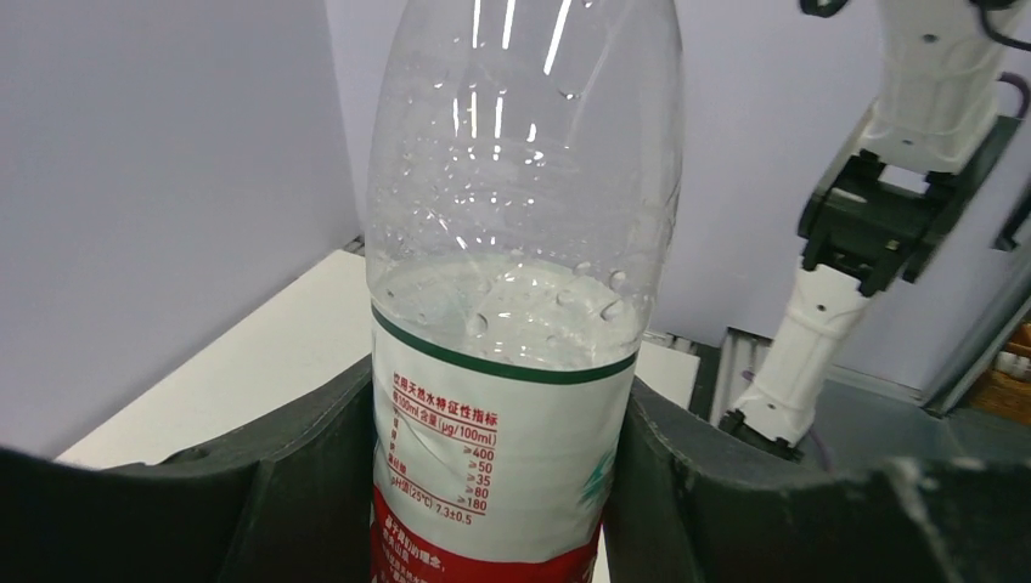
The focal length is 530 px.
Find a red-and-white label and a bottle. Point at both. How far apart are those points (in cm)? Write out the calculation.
Red-and-white label: pixel (495, 450), depth: about 8.1 cm
Bottle: pixel (528, 140), depth: about 7.7 cm
Gap in the image plane: about 4.7 cm
Depth gap = 8.1 - 7.7 = 0.4 cm
Distance = sqrt(gap in the image plane^2 + depth gap^2) = sqrt(4.7^2 + 0.4^2) = 4.7 cm
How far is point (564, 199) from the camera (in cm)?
7.9
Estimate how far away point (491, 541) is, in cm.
8.7
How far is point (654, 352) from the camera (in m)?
0.835
